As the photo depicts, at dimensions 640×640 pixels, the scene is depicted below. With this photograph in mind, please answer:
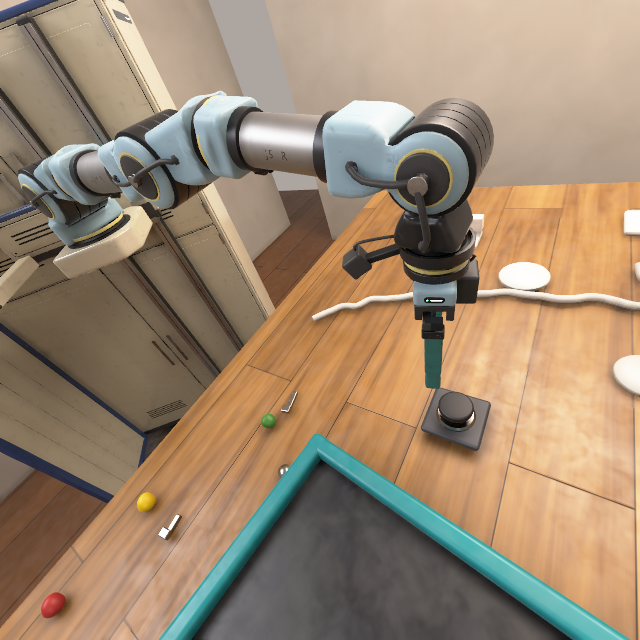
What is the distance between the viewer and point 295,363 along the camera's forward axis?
0.742m

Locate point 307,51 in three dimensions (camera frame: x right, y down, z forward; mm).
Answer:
(-68, -1454, 1751)

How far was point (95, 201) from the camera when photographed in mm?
577

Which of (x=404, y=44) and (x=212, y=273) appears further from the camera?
(x=404, y=44)

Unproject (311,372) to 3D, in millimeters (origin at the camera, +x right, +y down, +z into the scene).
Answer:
(-19, 115, 710)

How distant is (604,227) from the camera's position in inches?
30.88

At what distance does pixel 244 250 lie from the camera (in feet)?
4.041

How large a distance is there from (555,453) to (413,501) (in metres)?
0.235

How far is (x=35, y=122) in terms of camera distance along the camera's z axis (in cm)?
72.3

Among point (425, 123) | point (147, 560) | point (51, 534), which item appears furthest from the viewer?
point (51, 534)

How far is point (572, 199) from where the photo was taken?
89.9cm

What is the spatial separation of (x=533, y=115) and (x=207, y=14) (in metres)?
2.030

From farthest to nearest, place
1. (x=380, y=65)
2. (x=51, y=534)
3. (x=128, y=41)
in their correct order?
1. (x=380, y=65)
2. (x=51, y=534)
3. (x=128, y=41)

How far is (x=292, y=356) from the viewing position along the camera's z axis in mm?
761

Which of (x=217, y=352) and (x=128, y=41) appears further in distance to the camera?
(x=217, y=352)

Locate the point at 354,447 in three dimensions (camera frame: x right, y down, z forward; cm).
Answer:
(6.0, 22.2, 56.3)

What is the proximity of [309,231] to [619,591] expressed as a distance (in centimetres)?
273.4

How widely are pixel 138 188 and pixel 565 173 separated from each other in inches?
73.92

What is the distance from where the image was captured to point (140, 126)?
38.7 centimetres

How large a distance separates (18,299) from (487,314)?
1.280 m

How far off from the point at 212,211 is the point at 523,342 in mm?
849

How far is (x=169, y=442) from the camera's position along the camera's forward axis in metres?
0.680

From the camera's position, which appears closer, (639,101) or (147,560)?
(147,560)
